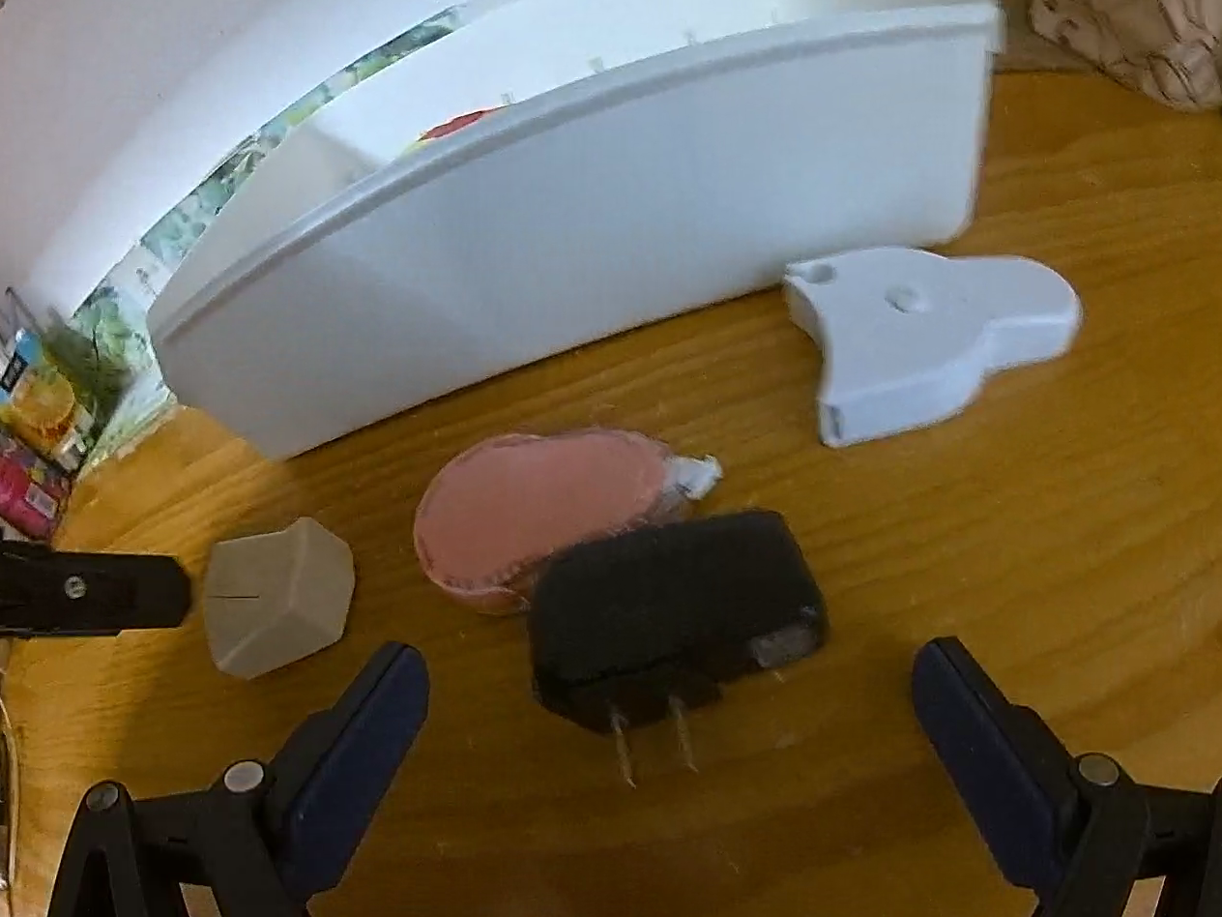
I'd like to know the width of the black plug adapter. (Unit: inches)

1.5 in

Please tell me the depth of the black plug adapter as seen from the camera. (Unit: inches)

4.3 in

